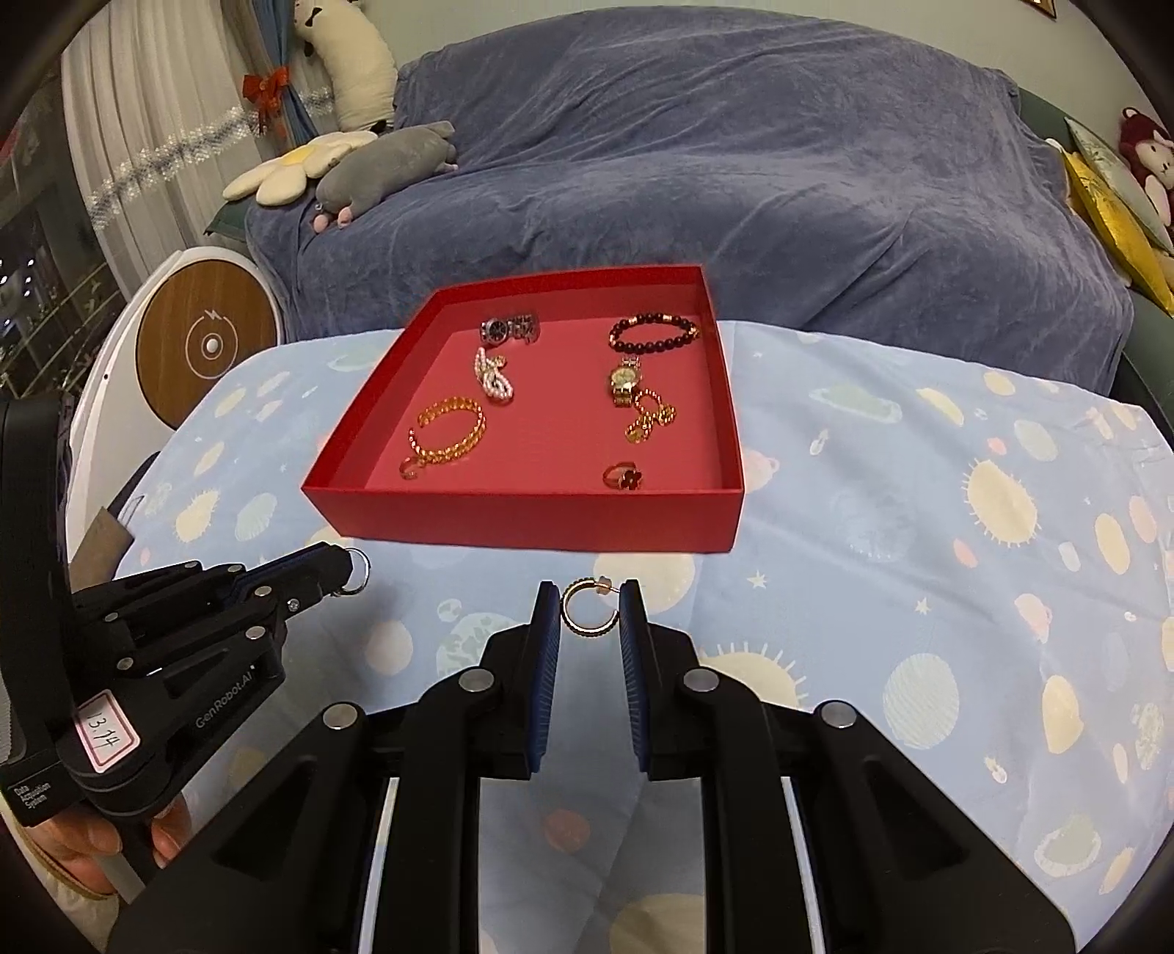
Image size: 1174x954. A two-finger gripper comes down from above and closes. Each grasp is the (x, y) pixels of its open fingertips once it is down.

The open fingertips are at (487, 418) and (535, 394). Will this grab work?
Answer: No

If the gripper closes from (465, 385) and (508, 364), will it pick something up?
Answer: Yes

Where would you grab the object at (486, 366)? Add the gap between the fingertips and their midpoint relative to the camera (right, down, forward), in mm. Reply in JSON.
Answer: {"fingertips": [[460, 393], [519, 363]], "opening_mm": 53, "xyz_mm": [-76, -77, 341]}

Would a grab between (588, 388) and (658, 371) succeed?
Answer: Yes

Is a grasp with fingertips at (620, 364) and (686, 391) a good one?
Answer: No

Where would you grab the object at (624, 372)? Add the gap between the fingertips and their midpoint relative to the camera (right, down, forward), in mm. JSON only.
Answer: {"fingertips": [[597, 382], [653, 376]], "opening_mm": 40, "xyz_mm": [27, -70, 317]}

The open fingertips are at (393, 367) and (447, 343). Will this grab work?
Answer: No

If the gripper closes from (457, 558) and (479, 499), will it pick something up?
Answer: Yes

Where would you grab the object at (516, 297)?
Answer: [[689, 426], [765, 447]]

